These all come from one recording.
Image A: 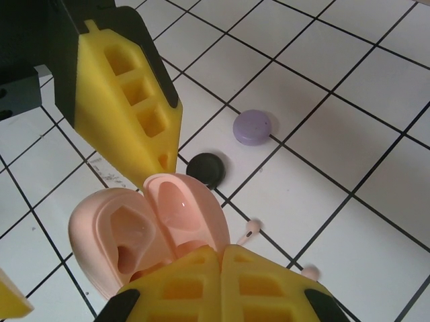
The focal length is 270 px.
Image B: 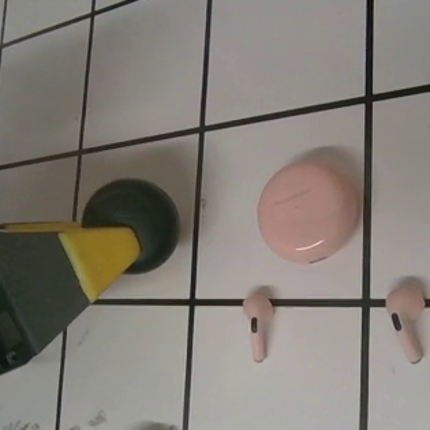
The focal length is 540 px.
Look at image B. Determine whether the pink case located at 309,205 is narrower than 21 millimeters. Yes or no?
No
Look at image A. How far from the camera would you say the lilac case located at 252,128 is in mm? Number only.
333
